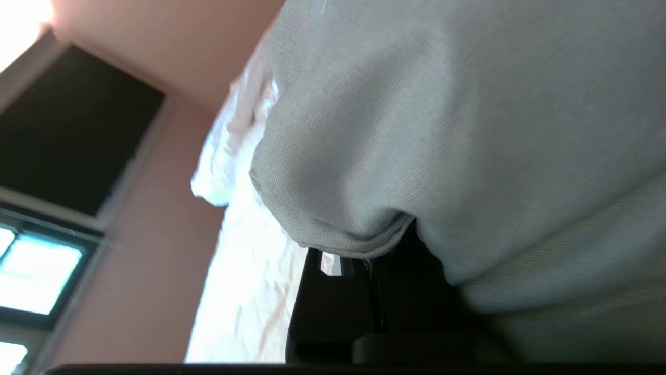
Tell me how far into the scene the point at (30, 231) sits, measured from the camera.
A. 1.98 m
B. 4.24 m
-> A
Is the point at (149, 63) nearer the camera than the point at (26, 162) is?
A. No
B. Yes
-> A
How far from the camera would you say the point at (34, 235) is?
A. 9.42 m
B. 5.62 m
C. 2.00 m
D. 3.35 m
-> C
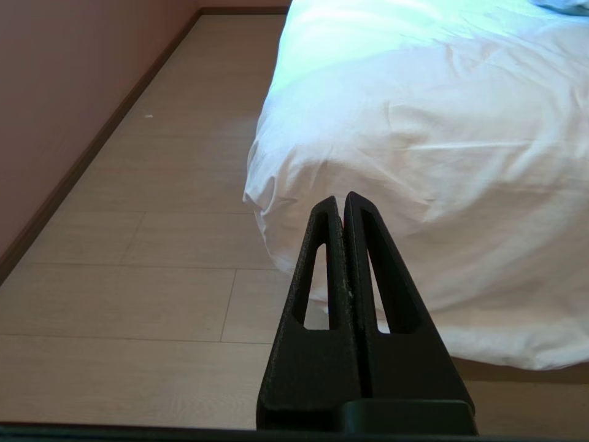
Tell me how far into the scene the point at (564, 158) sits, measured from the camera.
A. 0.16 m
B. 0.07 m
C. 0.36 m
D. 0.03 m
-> C
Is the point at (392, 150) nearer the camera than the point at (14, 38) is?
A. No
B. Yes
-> B
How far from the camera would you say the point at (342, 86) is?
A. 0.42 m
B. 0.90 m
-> A
